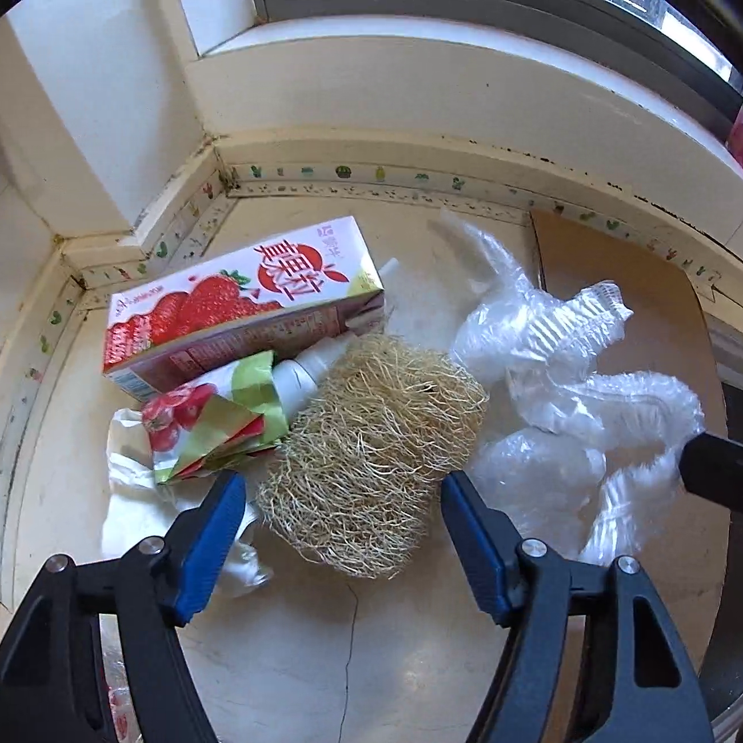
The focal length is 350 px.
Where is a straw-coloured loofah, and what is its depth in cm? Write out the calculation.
Location: (395, 416)
Edges: (300, 413), (437, 493)
Span in pixels = √((437 − 300)² + (493 − 413)²) = 159 px
Physical span ≈ 5.4 cm
Depth = focal length × physical span / span in pixels = 350 × 5.4 / 159 = 11.9 cm
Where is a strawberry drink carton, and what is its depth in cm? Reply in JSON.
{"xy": [300, 287], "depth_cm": 14.5}
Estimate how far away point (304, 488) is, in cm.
11.2
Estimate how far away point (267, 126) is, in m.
0.19
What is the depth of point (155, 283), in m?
0.16
